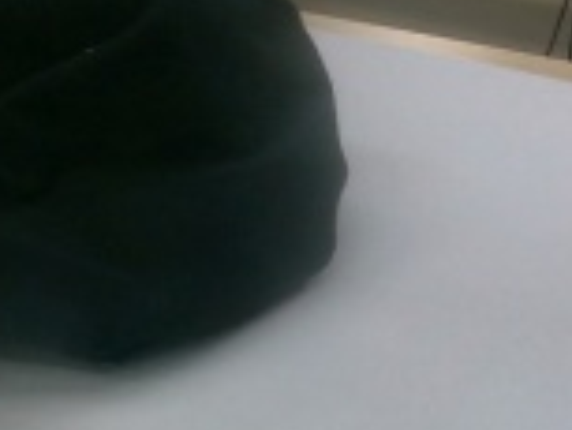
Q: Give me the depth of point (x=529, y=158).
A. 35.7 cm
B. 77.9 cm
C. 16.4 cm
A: A
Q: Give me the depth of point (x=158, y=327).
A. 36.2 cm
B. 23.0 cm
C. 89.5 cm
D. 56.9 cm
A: B
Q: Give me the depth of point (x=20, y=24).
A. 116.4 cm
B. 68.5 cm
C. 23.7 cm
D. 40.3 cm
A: C
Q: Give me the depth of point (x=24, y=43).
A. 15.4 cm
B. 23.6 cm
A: B
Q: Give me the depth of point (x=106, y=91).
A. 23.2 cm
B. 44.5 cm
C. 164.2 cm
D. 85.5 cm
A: A
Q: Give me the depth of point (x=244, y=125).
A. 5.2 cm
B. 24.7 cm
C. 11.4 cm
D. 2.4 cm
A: B
